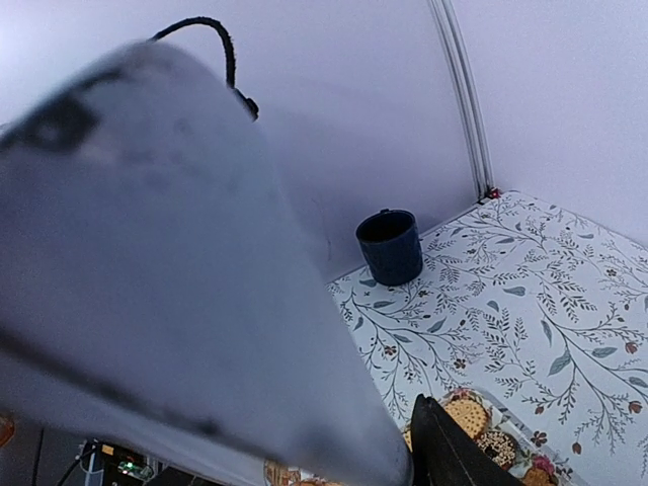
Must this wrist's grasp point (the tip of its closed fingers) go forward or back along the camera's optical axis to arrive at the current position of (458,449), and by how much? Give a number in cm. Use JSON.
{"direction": "back", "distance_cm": 3.0}

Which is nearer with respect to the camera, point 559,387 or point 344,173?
point 559,387

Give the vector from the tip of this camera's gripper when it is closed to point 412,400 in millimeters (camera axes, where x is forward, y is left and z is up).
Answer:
(240, -91, -118)

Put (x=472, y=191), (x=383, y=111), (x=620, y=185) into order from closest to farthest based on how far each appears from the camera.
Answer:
(x=620, y=185)
(x=383, y=111)
(x=472, y=191)

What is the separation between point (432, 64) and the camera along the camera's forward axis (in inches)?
22.13

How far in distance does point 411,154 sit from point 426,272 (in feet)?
0.766

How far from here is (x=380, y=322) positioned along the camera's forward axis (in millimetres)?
456

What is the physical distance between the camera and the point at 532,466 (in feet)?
0.699

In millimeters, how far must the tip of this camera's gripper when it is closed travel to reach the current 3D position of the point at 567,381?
314

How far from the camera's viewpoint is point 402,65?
0.546 m

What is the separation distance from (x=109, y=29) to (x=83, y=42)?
4.6 cm

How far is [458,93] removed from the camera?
59.2cm

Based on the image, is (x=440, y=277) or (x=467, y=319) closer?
(x=467, y=319)

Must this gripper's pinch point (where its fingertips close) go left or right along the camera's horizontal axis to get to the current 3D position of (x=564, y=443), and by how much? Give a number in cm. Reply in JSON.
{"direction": "right", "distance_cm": 21.2}

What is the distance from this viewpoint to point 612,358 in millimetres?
261

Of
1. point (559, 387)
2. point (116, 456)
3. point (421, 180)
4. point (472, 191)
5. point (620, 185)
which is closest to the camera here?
point (559, 387)

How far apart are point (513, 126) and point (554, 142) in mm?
92

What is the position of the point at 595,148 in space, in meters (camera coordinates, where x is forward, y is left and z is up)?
(0.385, -0.395, 0.135)

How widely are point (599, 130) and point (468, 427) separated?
428mm

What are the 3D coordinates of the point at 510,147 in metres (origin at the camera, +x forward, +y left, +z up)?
(0.568, -0.347, 0.176)

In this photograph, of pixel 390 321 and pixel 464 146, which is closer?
pixel 390 321

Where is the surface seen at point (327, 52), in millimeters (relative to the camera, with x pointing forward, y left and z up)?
(501, -3, 305)

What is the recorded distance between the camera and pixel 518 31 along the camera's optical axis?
16.04 inches

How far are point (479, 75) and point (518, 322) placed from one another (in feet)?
1.469

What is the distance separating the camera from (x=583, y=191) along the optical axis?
443 mm

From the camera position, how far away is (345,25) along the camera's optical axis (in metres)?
0.492

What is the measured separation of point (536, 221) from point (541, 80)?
23.1 cm
